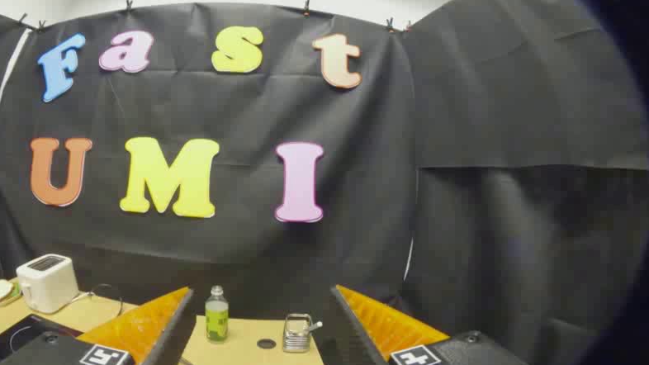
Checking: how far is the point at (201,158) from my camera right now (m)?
0.846
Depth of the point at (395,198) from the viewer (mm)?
999
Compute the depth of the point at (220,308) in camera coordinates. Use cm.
57.0
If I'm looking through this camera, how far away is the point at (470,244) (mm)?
734
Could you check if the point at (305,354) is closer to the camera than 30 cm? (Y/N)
N.
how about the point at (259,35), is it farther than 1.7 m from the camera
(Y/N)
N.
